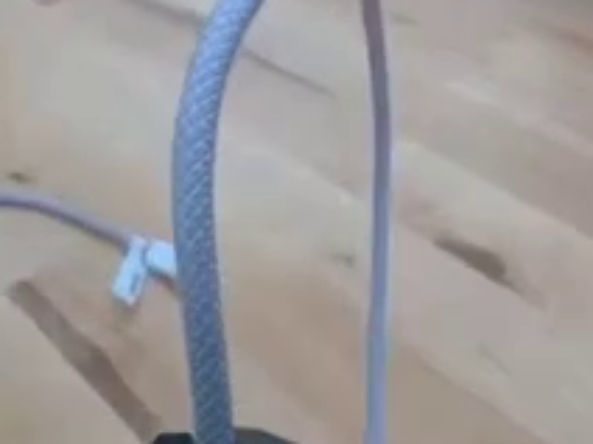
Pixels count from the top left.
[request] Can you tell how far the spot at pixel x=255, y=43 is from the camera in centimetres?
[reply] 45.7
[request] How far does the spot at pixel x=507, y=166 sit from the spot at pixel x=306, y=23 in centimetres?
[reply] 14.8
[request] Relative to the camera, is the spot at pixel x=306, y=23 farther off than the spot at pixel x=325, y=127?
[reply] yes
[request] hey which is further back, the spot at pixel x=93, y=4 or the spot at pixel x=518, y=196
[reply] spot at pixel x=93, y=4
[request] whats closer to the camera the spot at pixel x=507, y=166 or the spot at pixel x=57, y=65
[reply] spot at pixel x=507, y=166
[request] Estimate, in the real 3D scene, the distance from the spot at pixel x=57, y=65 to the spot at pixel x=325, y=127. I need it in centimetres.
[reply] 13.7
